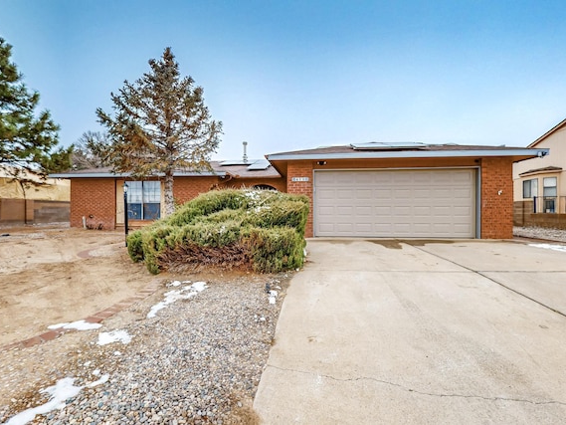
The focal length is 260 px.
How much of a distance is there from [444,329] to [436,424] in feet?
3.91

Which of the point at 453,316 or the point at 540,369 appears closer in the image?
the point at 540,369

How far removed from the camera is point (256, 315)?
2.69 m

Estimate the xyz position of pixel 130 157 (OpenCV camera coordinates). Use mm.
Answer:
(-5630, -2029, 9854)

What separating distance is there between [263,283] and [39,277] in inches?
152

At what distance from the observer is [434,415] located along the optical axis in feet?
4.54

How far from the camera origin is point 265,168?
1429 centimetres

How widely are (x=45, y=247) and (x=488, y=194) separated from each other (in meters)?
12.9

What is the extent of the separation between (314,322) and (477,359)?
1271mm

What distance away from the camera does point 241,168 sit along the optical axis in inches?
599

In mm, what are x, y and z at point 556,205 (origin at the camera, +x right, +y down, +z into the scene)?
(14418, -368, 13582)

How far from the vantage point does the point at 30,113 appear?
1195 cm

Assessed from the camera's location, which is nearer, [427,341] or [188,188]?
[427,341]

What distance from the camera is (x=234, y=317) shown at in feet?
8.67

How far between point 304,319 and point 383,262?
2648 millimetres

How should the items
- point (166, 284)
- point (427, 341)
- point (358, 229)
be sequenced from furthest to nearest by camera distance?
point (358, 229), point (166, 284), point (427, 341)

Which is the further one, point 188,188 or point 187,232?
point 188,188

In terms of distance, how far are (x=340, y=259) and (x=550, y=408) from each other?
3.63m

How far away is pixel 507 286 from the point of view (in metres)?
3.34

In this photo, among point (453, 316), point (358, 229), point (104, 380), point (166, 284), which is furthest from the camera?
point (358, 229)

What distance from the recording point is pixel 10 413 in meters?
1.44

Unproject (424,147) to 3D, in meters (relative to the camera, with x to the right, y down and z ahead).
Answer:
(4.32, -1.97, 7.94)

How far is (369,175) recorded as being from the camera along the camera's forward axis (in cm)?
819
